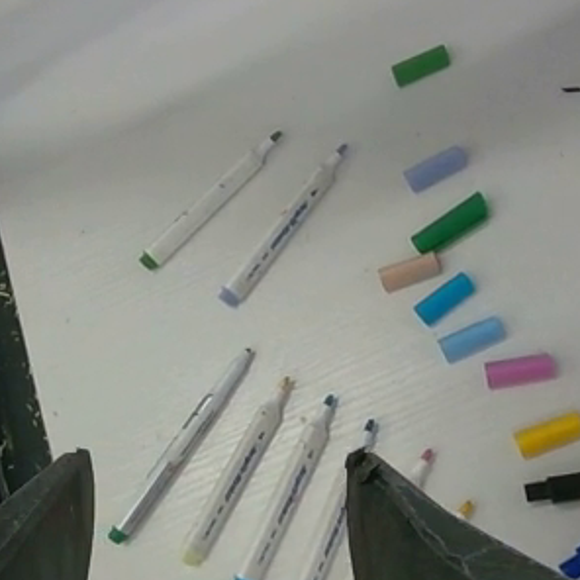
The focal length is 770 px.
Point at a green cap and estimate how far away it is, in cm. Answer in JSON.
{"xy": [471, 212], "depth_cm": 39.2}
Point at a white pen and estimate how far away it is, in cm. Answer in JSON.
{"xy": [196, 428], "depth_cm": 42.3}
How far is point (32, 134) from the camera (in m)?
0.53
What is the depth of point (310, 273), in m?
0.43
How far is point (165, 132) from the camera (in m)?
0.49
